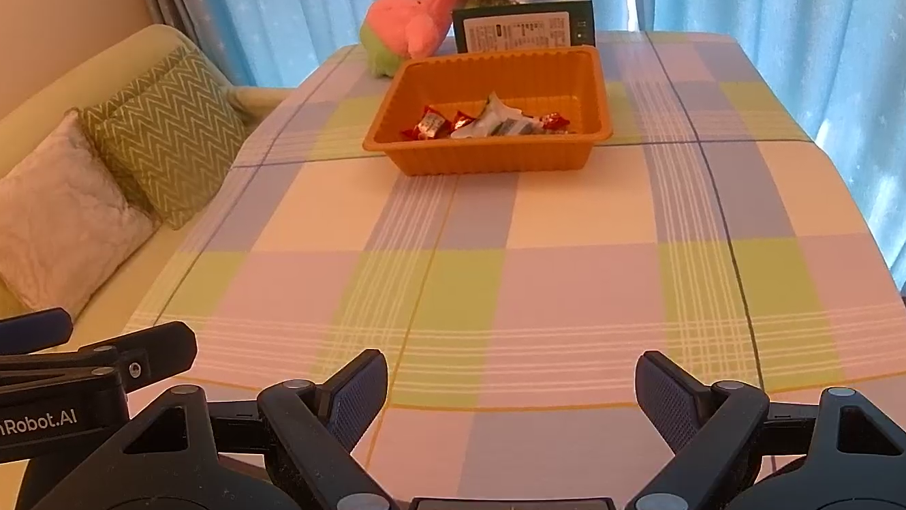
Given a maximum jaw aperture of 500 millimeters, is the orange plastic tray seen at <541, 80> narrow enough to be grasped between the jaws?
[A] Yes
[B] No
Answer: [A] Yes
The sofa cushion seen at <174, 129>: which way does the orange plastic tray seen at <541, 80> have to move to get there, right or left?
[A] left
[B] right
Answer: [A] left
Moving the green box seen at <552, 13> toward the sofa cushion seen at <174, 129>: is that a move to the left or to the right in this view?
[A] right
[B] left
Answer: [B] left
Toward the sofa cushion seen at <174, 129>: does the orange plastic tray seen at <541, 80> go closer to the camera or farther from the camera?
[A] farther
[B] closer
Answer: [A] farther
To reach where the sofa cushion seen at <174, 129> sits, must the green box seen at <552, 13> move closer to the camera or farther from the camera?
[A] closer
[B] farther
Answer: [B] farther
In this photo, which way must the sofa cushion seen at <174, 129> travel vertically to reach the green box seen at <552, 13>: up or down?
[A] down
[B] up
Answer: [B] up
